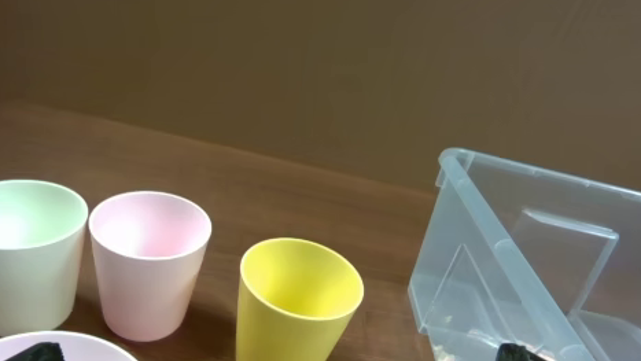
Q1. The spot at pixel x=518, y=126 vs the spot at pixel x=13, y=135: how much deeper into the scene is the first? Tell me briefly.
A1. By about 11.8 centimetres.

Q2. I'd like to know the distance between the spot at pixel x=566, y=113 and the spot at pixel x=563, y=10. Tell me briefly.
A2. 12.8 centimetres

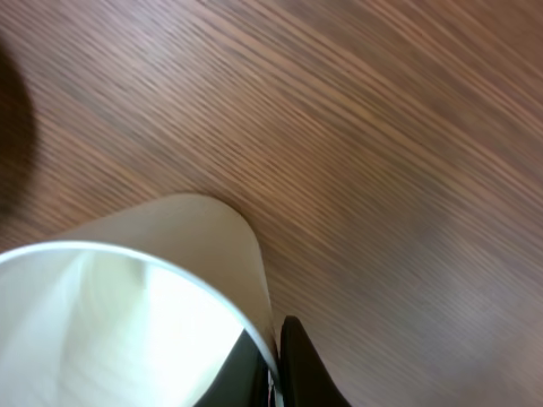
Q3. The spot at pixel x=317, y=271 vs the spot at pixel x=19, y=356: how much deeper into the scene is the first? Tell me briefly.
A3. By about 5.8 centimetres.

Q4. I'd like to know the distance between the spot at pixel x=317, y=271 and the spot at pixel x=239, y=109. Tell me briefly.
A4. 7.7 centimetres

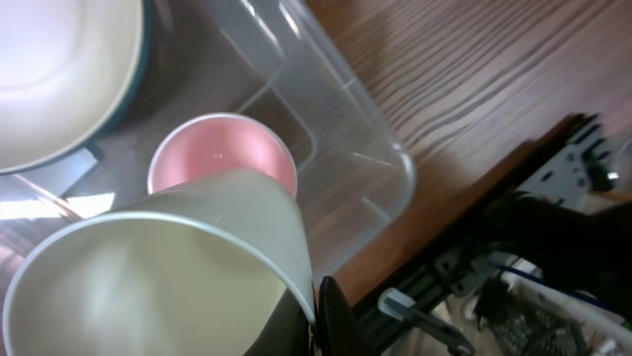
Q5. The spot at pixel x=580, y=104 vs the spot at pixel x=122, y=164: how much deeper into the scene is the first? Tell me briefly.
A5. By about 10.3 centimetres.

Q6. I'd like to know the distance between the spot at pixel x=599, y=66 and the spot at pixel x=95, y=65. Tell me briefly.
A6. 49.1 centimetres

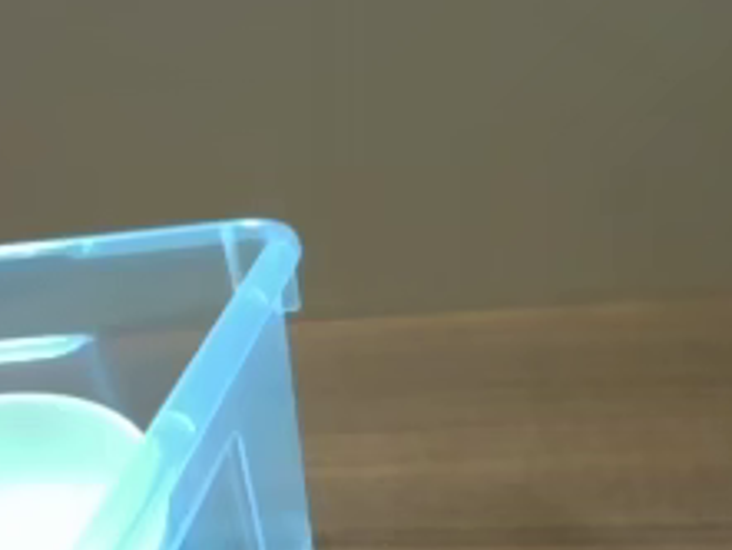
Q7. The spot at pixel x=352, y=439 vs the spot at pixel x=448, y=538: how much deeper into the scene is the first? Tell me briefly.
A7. By about 8.5 centimetres.

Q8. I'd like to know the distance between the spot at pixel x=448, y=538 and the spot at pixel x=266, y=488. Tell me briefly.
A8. 9.8 centimetres

